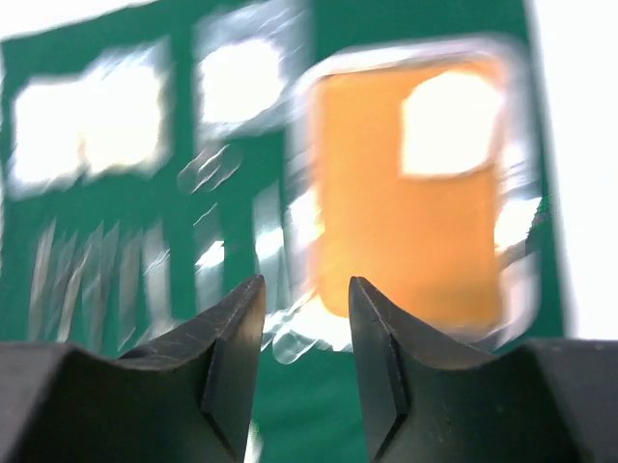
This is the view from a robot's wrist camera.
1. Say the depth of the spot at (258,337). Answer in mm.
133 mm
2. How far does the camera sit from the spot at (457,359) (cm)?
6.7 cm
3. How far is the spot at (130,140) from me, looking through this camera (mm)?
401 mm
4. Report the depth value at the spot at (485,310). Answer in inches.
12.0 in
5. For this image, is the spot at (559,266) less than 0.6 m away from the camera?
yes
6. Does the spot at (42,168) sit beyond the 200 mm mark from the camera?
yes
